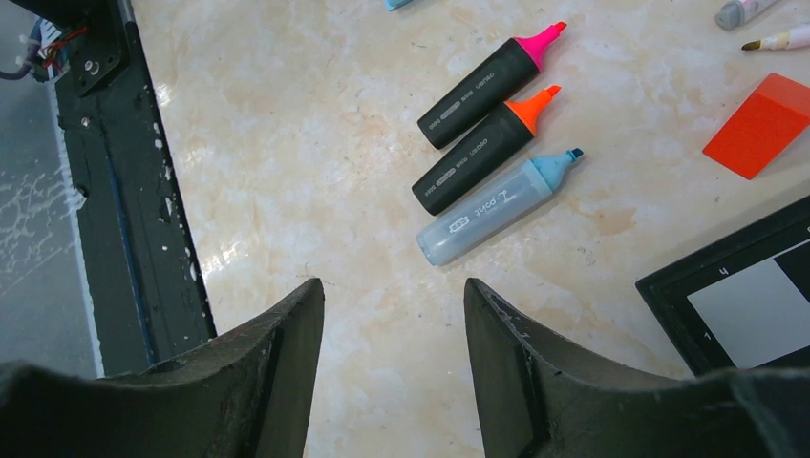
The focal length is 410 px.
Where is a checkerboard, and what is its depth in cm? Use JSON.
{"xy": [745, 305], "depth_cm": 17.4}
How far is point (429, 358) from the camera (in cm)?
24.5
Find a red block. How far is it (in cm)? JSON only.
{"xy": [759, 124], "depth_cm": 18.3}
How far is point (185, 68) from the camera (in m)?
0.363
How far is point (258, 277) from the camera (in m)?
0.302
